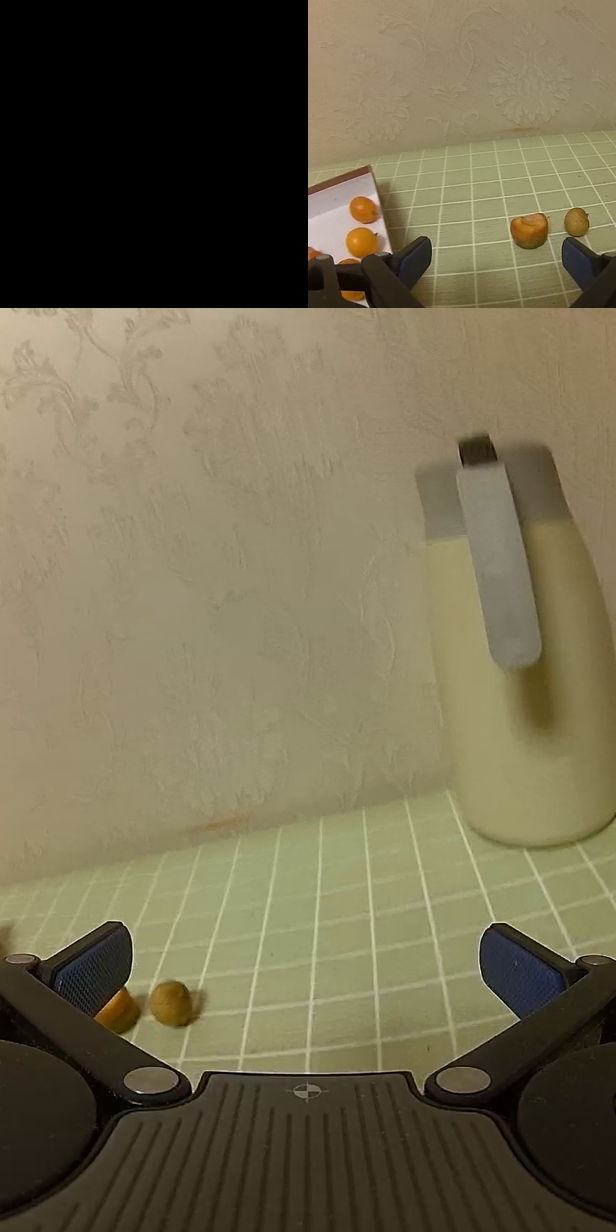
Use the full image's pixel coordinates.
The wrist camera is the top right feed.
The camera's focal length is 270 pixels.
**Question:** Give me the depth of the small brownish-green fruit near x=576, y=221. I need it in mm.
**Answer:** Approx. 237 millimeters

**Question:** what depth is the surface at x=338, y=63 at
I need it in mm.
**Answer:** Approx. 402 millimeters

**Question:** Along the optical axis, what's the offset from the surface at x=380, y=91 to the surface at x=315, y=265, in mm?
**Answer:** Approx. -344 millimeters

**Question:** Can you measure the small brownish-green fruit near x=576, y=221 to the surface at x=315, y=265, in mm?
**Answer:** Approx. 227 millimeters

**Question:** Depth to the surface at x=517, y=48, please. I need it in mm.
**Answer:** Approx. 392 millimeters

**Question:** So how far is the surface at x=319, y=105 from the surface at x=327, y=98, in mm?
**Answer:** Approx. 23 millimeters

